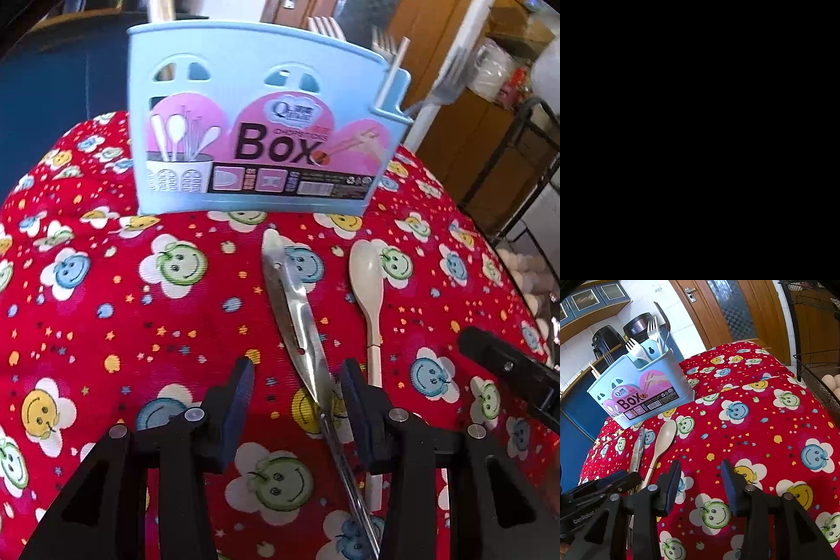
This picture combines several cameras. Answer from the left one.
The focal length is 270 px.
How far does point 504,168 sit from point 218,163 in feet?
2.713

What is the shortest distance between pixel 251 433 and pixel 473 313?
18.7 cm

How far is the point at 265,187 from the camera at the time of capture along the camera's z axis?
173 millimetres

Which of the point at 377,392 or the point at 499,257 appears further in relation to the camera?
the point at 499,257

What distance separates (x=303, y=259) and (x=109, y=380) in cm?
13.3

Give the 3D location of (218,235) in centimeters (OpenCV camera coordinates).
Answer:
(-3.8, -2.7, 15.9)

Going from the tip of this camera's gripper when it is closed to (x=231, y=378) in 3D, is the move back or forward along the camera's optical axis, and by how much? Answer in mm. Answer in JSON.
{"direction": "back", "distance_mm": 32}

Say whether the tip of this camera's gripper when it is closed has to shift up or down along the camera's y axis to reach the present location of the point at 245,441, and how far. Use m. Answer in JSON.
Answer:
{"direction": "down", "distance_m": 0.027}

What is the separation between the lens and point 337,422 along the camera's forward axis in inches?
4.40

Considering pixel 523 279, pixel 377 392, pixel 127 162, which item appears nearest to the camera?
pixel 377 392

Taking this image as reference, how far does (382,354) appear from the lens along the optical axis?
0.140 meters

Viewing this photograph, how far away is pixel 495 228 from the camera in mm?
564

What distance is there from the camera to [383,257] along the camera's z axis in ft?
0.606

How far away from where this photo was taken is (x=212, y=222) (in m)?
0.164

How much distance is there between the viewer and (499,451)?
0.044 m

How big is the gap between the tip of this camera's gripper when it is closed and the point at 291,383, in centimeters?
1.1

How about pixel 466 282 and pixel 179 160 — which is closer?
pixel 179 160

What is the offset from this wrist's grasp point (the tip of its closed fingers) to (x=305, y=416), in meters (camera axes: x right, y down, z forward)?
(0.002, 0.020, -0.016)

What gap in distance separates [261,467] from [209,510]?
3.2cm

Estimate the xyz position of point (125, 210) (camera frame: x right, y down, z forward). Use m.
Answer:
(-0.125, -0.057, 0.185)

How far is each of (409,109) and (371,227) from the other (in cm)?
10.1

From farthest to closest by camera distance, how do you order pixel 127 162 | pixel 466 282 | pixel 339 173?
1. pixel 127 162
2. pixel 466 282
3. pixel 339 173

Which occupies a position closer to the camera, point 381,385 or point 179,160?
point 381,385

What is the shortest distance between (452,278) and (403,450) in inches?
7.18

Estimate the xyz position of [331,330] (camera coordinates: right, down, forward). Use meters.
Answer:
(0.028, 0.028, 0.144)

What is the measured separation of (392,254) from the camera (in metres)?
0.187

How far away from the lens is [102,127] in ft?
0.865
